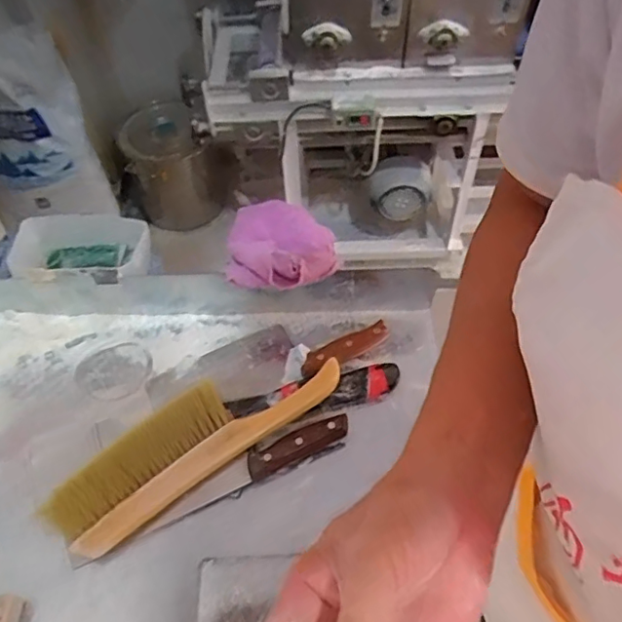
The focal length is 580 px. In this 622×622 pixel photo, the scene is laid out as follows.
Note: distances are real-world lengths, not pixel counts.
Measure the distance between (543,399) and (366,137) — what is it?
1.428 m

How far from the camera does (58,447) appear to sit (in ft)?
2.235

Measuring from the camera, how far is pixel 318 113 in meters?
1.471

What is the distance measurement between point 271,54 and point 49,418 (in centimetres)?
117.1

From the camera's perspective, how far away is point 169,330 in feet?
2.591

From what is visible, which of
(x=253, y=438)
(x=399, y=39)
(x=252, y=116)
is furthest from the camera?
(x=252, y=116)

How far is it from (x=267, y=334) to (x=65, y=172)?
1412mm

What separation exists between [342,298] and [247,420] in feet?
0.782

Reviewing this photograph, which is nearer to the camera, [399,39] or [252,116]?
[399,39]

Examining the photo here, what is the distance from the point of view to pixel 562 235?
248 mm

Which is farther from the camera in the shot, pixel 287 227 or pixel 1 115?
pixel 1 115

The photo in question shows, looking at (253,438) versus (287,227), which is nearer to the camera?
(253,438)

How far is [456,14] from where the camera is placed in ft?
4.231

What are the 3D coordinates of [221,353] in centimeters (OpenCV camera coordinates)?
(-11.7, 5.6, 75.7)

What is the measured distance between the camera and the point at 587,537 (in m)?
0.298

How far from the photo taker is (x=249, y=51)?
185.2 centimetres

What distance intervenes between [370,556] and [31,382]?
59.9cm

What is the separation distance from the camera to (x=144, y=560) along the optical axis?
598 mm

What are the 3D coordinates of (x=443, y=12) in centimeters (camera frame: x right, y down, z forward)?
(29.3, -66.3, 128.2)

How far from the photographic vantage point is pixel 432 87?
141.4 cm

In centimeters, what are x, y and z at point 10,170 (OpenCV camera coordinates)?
(-90.4, -42.3, 173.5)

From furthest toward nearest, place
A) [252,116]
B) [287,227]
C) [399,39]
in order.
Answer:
[252,116] → [399,39] → [287,227]

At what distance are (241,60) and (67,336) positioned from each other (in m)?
1.348
